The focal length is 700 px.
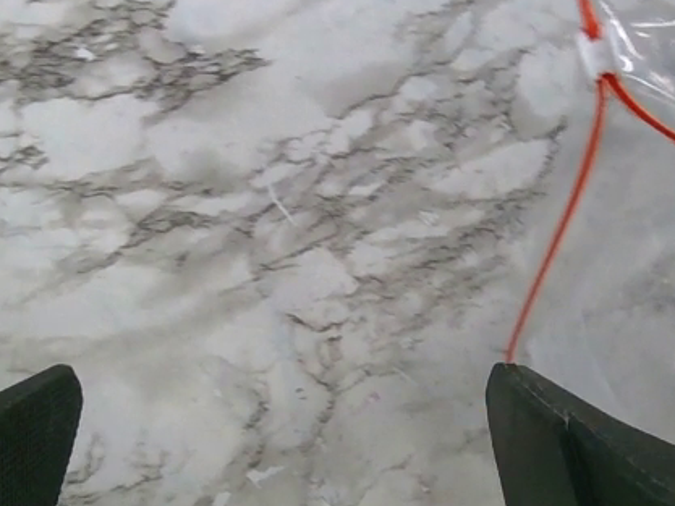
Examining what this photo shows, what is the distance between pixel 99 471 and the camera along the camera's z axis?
31.3 centimetres

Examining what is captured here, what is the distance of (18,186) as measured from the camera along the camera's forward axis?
32.7 cm

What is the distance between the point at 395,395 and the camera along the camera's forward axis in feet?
1.165

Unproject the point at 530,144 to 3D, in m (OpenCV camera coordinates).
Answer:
(0.108, -0.061, 0.402)

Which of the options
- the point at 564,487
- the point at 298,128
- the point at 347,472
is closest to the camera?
the point at 564,487

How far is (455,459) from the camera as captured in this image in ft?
1.171

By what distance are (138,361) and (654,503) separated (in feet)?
0.921

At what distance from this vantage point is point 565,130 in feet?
1.344

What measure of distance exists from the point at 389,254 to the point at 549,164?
11.2 centimetres

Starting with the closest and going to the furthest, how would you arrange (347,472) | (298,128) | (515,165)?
1. (347,472)
2. (298,128)
3. (515,165)

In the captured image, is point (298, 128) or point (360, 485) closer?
point (360, 485)

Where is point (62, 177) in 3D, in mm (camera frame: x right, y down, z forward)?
(-131, -36, 333)

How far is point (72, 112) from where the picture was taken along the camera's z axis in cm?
34.0

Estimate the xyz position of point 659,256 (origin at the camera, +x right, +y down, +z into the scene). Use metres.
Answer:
(0.187, 0.002, 0.411)

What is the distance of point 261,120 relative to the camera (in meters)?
0.364

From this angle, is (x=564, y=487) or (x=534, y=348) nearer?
(x=564, y=487)

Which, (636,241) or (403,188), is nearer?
(403,188)

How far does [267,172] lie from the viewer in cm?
36.0

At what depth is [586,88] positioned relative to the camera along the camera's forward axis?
0.419m

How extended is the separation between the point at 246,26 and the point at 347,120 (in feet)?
0.234

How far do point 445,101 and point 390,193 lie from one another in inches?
2.50

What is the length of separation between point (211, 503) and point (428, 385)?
0.123 metres

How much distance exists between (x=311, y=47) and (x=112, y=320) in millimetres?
176
